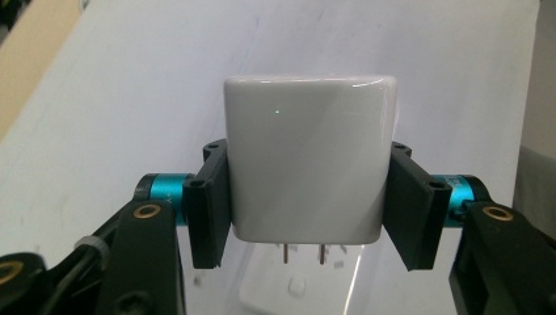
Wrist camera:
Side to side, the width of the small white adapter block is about 4.8 cm.
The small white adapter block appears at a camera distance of 8.1 cm.
